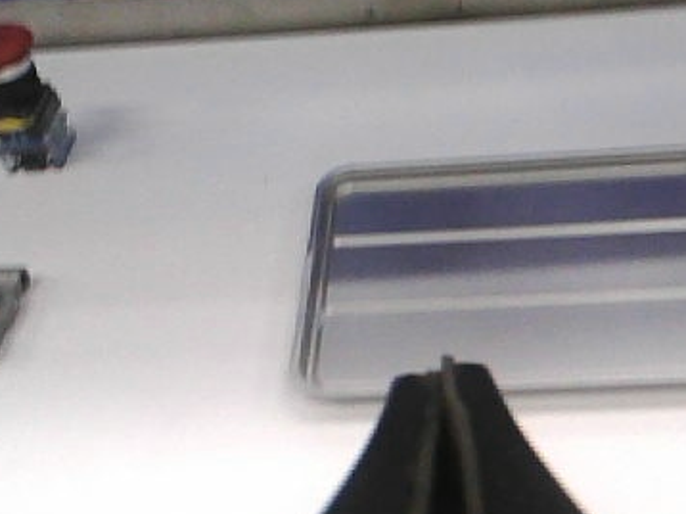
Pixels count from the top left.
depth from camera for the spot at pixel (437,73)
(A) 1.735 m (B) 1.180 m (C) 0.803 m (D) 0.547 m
(D)

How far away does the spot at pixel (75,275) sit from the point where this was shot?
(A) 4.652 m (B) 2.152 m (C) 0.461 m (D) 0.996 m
(C)

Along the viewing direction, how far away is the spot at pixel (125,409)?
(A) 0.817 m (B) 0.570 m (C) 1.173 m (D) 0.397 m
(D)

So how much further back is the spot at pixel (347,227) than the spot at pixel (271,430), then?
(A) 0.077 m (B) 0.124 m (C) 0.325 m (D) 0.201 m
(A)

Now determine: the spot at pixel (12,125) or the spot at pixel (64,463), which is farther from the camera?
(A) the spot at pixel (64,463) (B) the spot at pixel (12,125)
(B)

